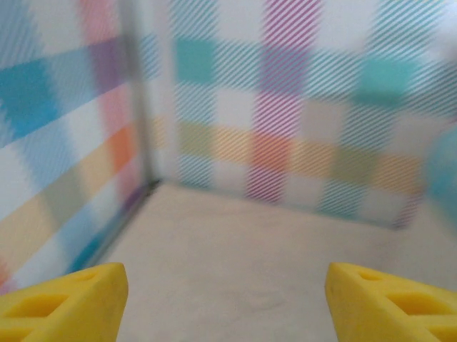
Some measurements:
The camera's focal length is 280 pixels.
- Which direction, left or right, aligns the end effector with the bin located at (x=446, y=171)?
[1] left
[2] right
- 2
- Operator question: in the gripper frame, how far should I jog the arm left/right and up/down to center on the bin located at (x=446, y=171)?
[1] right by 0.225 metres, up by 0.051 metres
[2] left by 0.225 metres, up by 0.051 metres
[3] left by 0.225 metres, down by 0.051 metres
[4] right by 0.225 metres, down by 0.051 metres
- 4
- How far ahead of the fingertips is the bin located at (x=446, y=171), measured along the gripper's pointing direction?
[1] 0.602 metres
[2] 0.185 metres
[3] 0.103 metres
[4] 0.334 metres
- 2
